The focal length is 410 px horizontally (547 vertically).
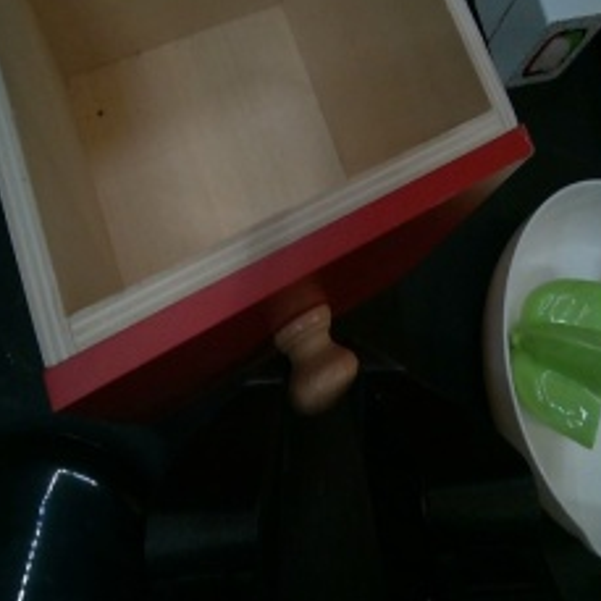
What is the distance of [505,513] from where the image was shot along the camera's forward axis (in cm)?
7.1

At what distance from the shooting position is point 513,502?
72 millimetres

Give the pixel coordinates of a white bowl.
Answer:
(565, 237)

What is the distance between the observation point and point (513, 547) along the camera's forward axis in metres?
0.07

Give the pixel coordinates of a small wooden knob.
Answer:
(318, 366)

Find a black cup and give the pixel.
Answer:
(48,536)

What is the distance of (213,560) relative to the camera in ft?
0.23

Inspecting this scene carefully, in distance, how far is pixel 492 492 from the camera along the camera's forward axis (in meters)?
0.07

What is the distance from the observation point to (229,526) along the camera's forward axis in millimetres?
70
